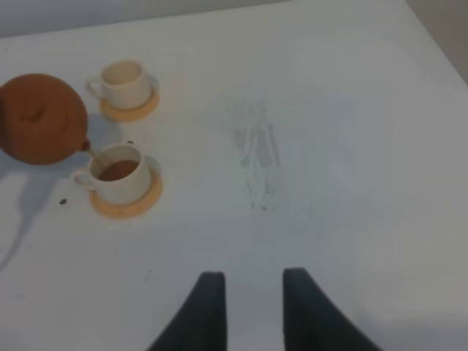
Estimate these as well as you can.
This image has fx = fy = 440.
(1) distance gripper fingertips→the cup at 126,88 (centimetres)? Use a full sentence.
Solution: The distance from the fingertips to the cup at 126,88 is 41.3 centimetres.
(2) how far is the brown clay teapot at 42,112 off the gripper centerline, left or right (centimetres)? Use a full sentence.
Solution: In the left-right direction, the brown clay teapot at 42,112 is displaced from the claw by 15.1 centimetres to the left.
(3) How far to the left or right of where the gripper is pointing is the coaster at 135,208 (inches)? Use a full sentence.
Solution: The horizontal offset in the image from the tool tip to the coaster at 135,208 is 3.8 inches to the left.
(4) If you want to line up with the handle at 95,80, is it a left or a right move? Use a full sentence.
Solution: For alignment with the handle at 95,80, the direction of travel is left.
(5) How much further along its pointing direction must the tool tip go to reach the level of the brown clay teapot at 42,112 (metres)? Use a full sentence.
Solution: Moving straight along its axis, the tool tip reaches the level of the brown clay teapot at 42,112 after 0.241 metres.
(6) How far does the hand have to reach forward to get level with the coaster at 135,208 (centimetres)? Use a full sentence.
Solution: The gripper's remaining advance to be level with the coaster at 135,208 is 28.0 centimetres.
